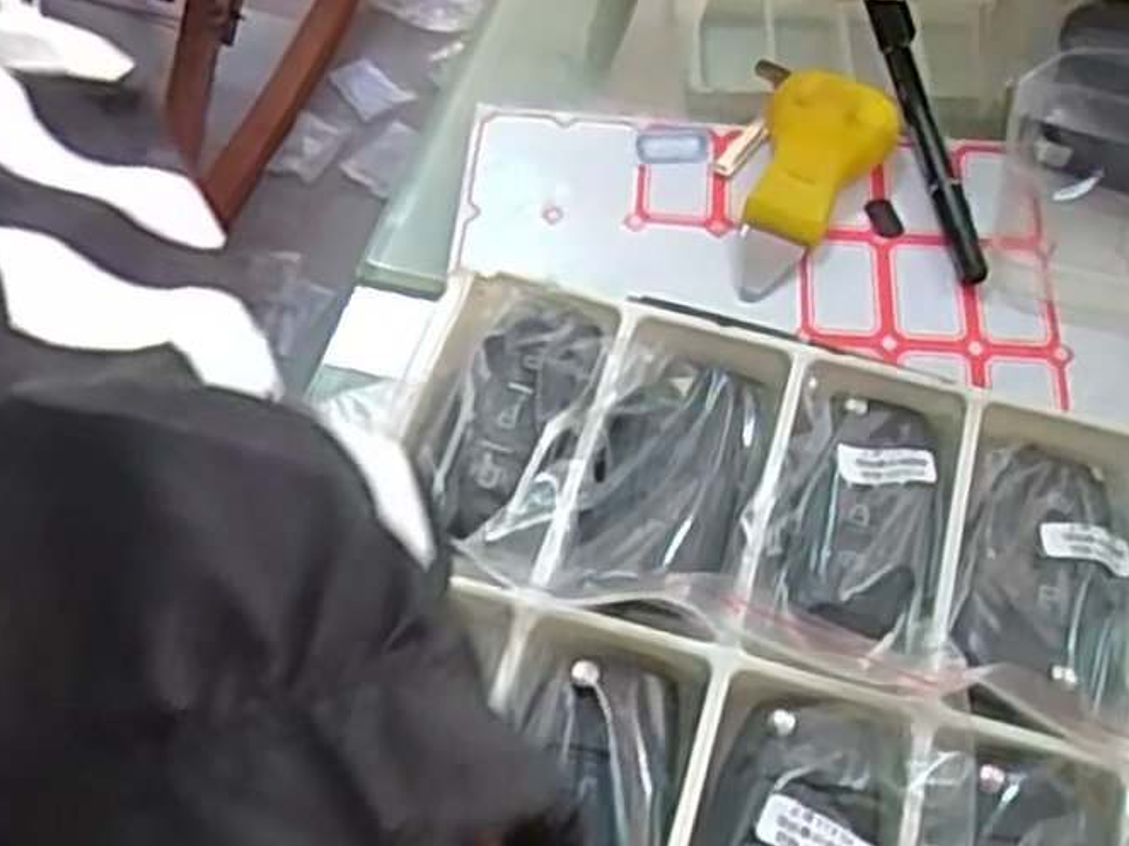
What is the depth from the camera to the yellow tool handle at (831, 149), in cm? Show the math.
Edge pixels: (850, 77), (786, 241)
True span across the view ≈ 5.3 cm
Apparent span = √((850 − 786)² + (241 − 77)²) = 176 px
Focal length ≈ 1340 px
Distance from the camera = focal length × true span / apparent span = 1340 × 5.3 / 176 = 40.4 cm
